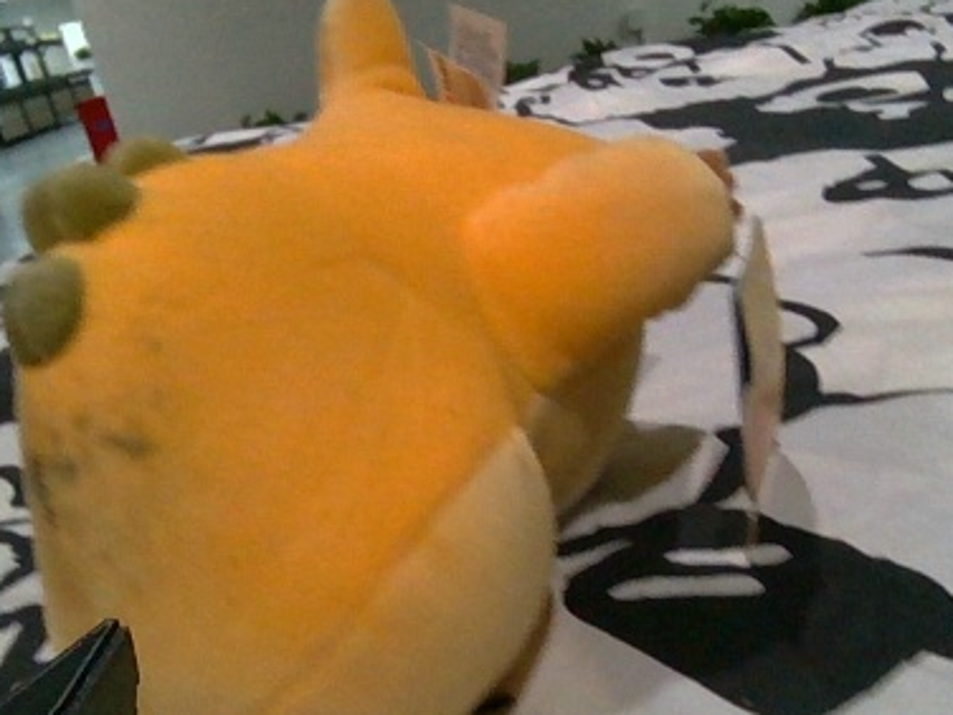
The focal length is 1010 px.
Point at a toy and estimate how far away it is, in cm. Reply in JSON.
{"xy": [333, 396], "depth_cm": 17.2}
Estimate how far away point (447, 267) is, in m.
0.209
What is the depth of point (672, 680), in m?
0.205
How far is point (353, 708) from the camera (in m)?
0.159
